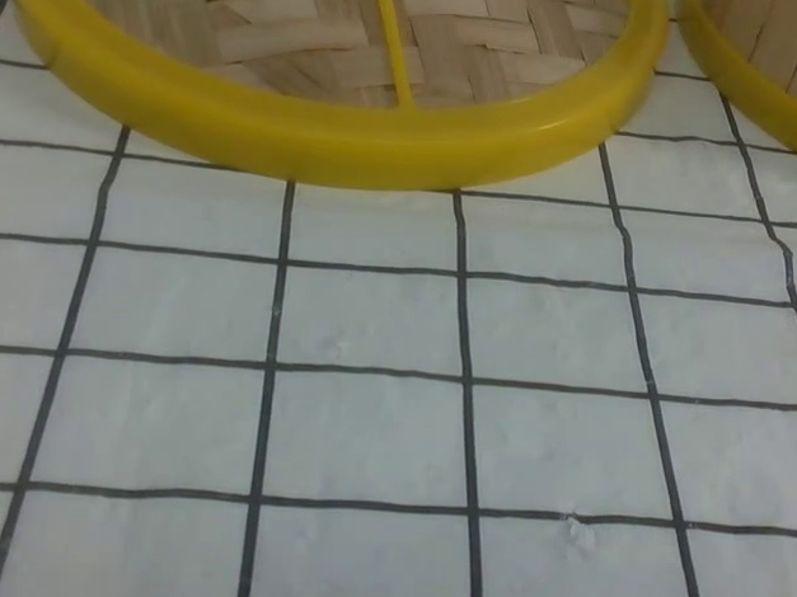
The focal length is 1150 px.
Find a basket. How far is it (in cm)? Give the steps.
Pixel: (350, 40)
Endpoints: (28, 40), (664, 40)
Span in pixels = 664 - 28 = 636 px
Physical span: about 20.5 cm
Distance from the camera = focal length * physical span / span in pixels = 1150 * 20.5 / 636 = 37.1 cm
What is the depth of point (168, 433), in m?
0.26
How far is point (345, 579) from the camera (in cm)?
23.9
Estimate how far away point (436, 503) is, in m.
0.26
